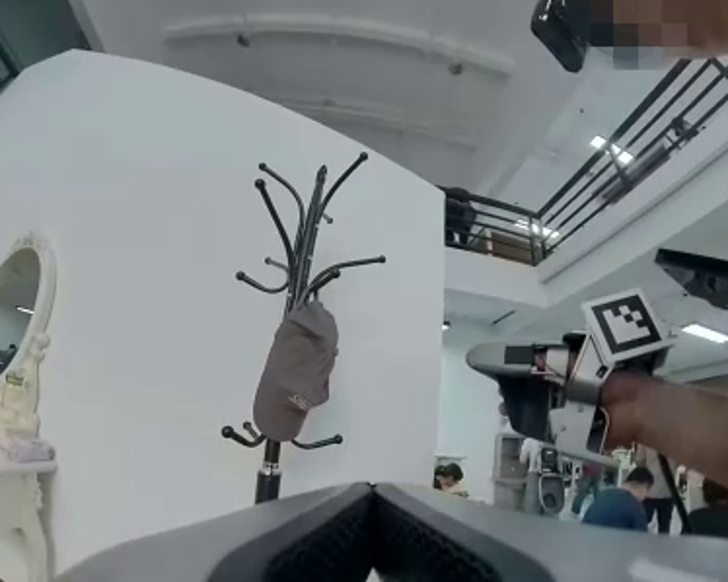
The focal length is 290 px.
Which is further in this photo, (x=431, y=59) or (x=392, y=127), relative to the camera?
(x=392, y=127)

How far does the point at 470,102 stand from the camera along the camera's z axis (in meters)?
4.39

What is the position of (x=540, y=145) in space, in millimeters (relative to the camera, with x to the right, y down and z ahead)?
(2794, -2400, 4160)

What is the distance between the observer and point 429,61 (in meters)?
3.89

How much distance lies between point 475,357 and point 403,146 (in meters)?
5.80

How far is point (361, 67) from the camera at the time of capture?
423.3 cm

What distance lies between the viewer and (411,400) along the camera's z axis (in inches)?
33.84

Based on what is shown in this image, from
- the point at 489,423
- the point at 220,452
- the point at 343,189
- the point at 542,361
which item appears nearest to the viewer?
the point at 542,361

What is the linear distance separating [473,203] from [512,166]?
167.0 cm

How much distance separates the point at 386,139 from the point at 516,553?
6.08m

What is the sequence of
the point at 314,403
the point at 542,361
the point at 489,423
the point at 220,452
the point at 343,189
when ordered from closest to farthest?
the point at 542,361 → the point at 314,403 → the point at 220,452 → the point at 343,189 → the point at 489,423

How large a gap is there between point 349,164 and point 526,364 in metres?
1.18

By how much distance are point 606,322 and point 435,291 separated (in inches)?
31.91

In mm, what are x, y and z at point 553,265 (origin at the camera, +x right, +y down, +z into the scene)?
(1986, -305, 2807)

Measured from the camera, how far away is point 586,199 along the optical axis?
2.86 meters

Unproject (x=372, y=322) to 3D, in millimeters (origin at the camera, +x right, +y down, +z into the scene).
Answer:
(29, 101, 950)

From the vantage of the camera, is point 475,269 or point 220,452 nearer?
point 220,452

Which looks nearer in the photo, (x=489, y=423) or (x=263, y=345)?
(x=263, y=345)

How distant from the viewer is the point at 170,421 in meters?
0.76

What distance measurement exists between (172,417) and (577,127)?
240.93 inches

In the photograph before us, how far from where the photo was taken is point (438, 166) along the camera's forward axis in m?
5.39

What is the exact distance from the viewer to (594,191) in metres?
2.69

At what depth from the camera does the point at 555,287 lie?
2802 mm
